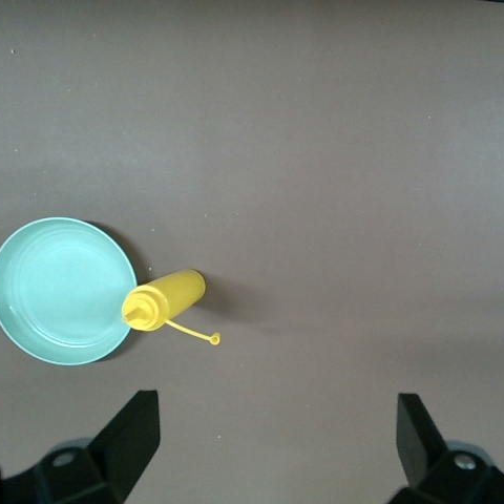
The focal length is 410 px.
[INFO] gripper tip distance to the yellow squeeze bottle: 27cm
